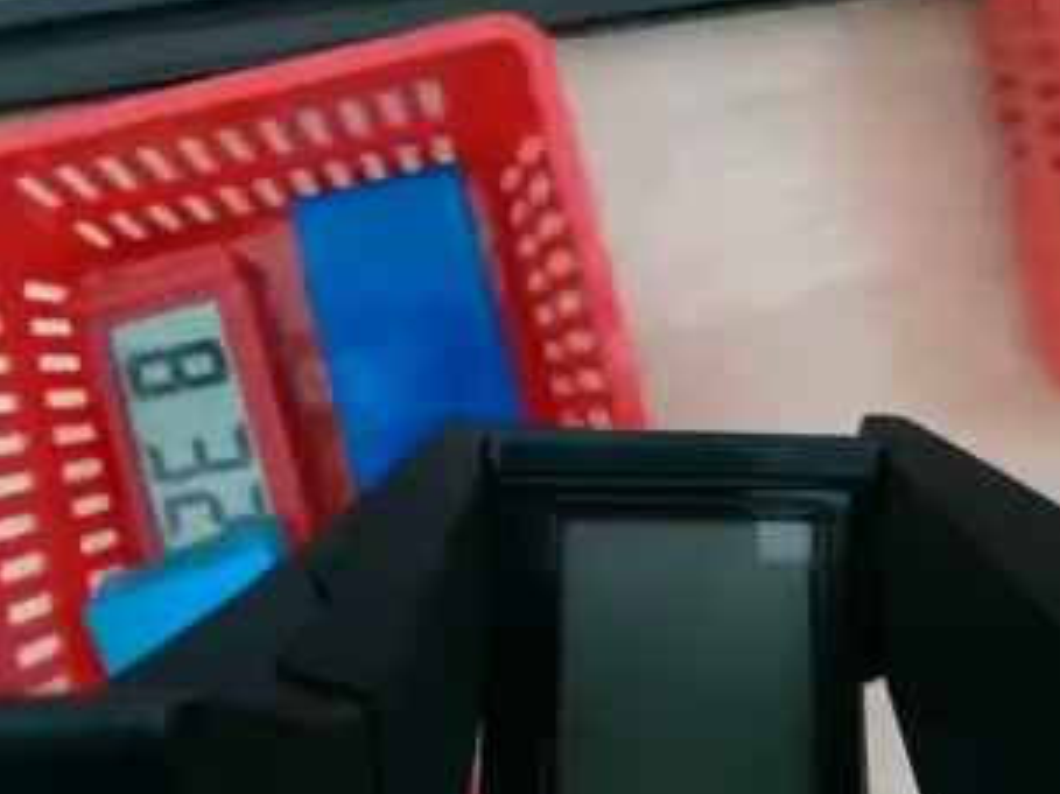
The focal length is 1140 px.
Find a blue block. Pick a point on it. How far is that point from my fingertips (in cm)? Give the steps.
Where the fingertips would meet: at (670, 458), depth ≈ 11.0 cm
Blue block: at (390, 236), depth ≈ 21.7 cm
Ahead = object depth - fingertip depth = 21.7 - 11.0 = 10.7 cm
Right of the fingertips ≈ -4.4 cm
Down from the fingertips ≈ -2.4 cm
Total distance = sqrt(ahead^2 + right^2 + down^2) = sqrt(10.7^2 + (-4.4)^2 + (-2.4)^2) = 11.8 cm
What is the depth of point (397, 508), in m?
0.084
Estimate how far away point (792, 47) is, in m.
0.246
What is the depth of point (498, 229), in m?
0.226
